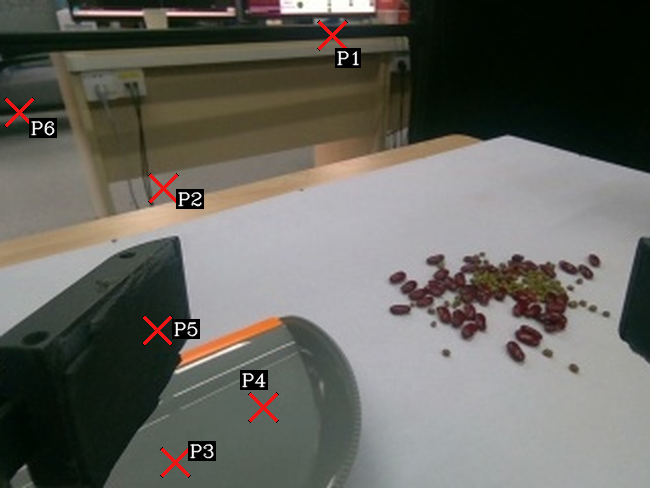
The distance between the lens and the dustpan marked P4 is 23.7 cm.
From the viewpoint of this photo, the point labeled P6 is 322.3 cm away.
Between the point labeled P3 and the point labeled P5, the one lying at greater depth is the point labeled P3.
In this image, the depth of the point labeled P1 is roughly 140.9 cm.
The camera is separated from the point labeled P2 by 165.9 cm.
